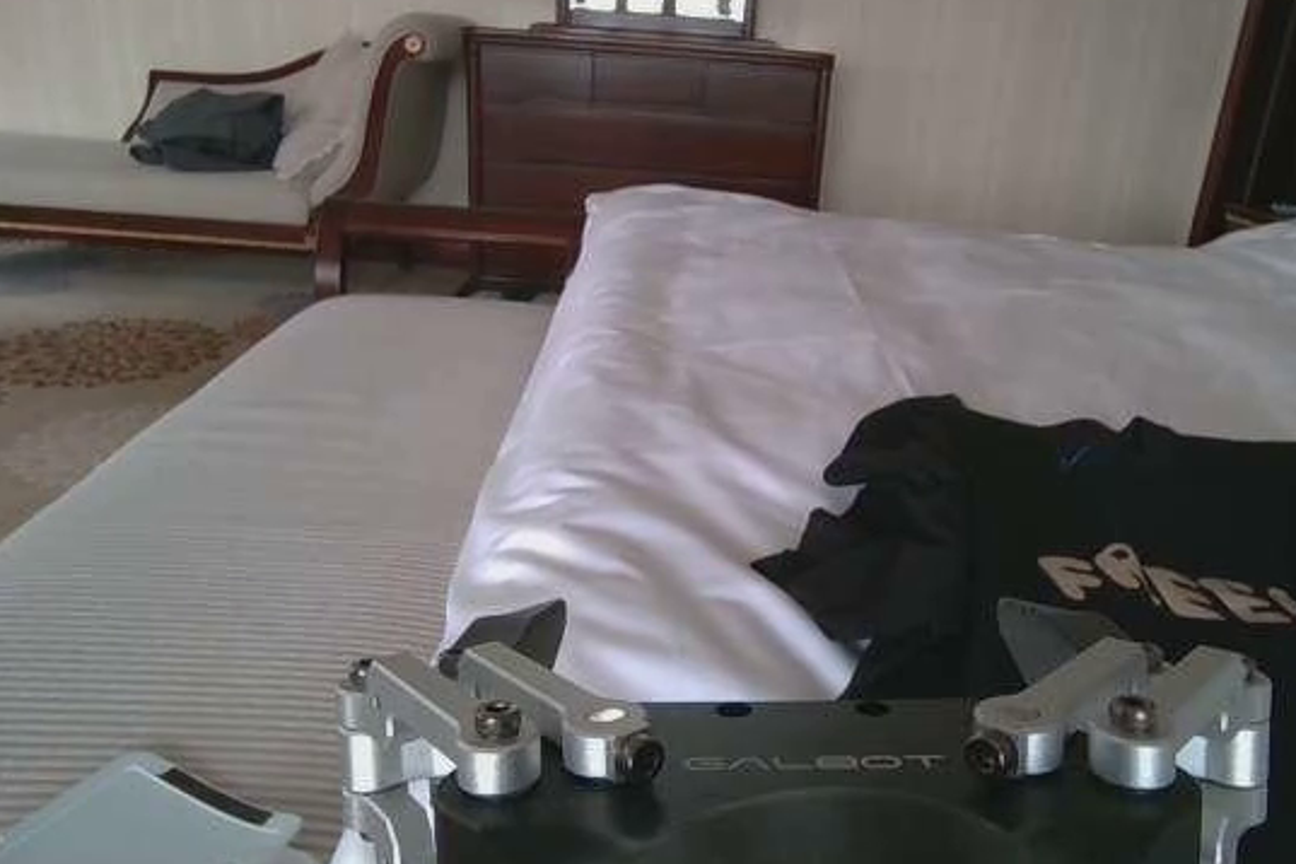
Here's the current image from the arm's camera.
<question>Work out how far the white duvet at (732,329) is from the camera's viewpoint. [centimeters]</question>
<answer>99.7 cm.</answer>
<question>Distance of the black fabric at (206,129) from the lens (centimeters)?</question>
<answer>293.3 cm.</answer>
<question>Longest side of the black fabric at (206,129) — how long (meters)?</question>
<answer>0.423 m.</answer>
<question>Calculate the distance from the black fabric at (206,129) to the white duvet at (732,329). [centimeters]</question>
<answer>265.2 cm.</answer>
